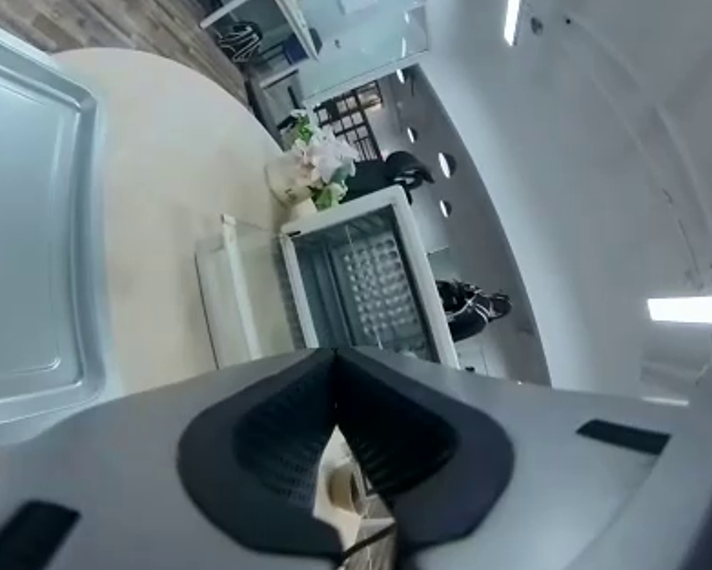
[request] Of the spot at pixel 405,321 and the spot at pixel 558,348, which lies nearer to the camera?
[reply] It's the spot at pixel 405,321.
[request] What is the depth value of the spot at pixel 332,173?
[reply] I'd estimate 53.5cm.
[request] How far from the spot at pixel 332,173 is the spot at pixel 558,348?
[reply] It's about 379.5cm.
[request] Is the distance from the camera to the spot at pixel 181,305 smaller than the distance from the camera to the spot at pixel 499,50?
[reply] Yes
[request] How far does the spot at pixel 221,90 lie from the point of view of this shot?
[reply] 39.8cm, roughly.
